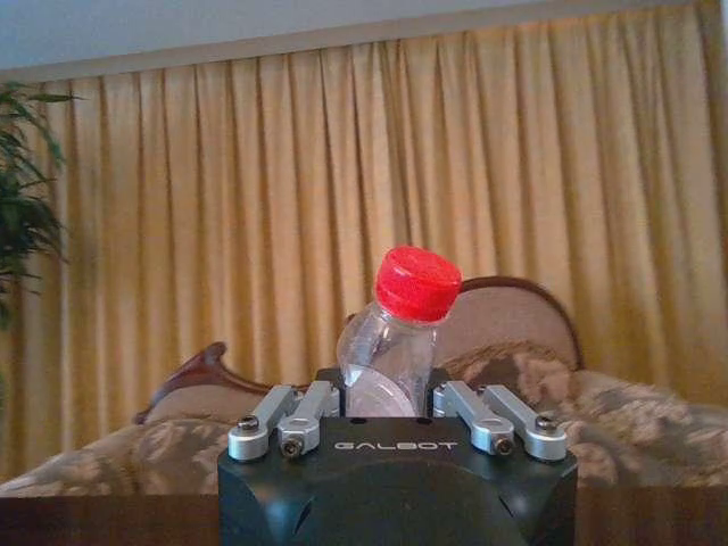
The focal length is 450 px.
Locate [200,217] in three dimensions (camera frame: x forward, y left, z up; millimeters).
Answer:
(2338, 833, 306)

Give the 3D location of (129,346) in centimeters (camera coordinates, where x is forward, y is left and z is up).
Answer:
(234.8, 122.0, -37.4)

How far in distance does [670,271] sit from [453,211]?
1.07m

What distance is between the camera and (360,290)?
7.199ft

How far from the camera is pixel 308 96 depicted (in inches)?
91.08

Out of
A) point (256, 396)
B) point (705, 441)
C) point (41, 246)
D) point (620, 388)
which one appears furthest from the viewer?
point (41, 246)

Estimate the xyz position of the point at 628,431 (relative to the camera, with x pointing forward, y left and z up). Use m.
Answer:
(1.011, -0.617, -0.357)

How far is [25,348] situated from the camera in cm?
238.2

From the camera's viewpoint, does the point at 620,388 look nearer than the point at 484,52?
Yes

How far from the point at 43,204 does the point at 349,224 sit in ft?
4.45

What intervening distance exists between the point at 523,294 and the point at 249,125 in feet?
5.30

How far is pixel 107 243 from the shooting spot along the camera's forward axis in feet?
7.80

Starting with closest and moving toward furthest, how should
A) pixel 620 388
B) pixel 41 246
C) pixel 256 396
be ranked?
pixel 620 388
pixel 256 396
pixel 41 246

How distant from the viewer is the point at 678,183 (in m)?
2.14

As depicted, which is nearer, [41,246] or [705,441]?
[705,441]

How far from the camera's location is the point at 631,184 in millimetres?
2123

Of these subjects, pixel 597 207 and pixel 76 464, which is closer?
pixel 76 464

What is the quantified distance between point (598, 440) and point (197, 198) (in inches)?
83.03

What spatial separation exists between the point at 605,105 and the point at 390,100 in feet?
3.49

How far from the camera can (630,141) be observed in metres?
2.13

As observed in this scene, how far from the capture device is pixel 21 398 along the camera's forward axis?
236.9cm

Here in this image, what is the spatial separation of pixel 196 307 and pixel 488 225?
5.078 ft

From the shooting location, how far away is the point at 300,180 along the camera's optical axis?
2.29 metres
